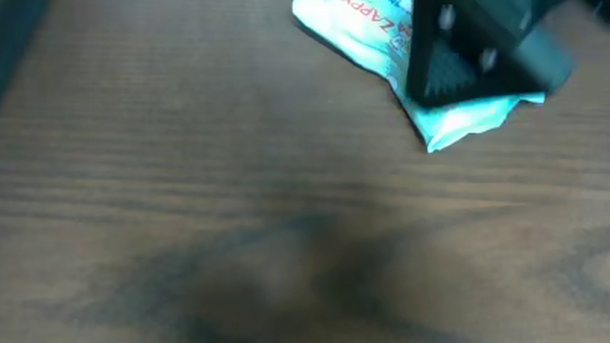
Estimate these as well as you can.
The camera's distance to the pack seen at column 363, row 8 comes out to twenty-six centimetres.
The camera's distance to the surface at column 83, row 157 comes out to twenty-four centimetres.
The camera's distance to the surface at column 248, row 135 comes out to twenty-five centimetres.
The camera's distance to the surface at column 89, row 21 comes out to twenty-eight centimetres.
